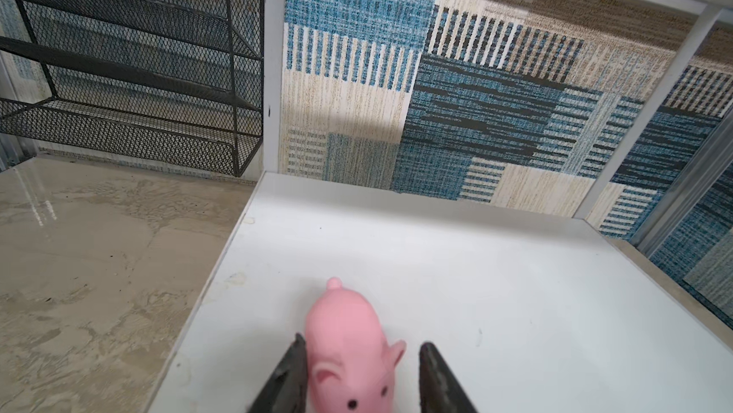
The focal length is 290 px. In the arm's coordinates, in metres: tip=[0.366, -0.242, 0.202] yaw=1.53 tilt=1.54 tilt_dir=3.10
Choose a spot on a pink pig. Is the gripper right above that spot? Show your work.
Pink pig: pixel (353, 359)
Where the gripper would land: (362, 361)
Error right in the picture ≈ -0.004 m
Error up in the picture ≈ -0.004 m
Picture right, in the arm's axes = (cos(yaw), sin(yaw)) = (cos(1.53), sin(1.53)) = (0.041, 0.999)
Picture up, in the arm's axes = (-sin(yaw), cos(yaw)) = (-0.999, 0.041)
Move = error right × picture right + error up × picture up = -0.004 × (0.041, 0.999) + (-0.004) × (-0.999, 0.041) = (0.004, -0.004) m
Goal = tip + move = (0.366, -0.242) + (0.004, -0.004) = (0.370, -0.246) m
Distance to move = √(0.004² + (-0.004)²) = 0.006 m
Lined up (within 0.02 m)? 0.006 < 0.02, so yes
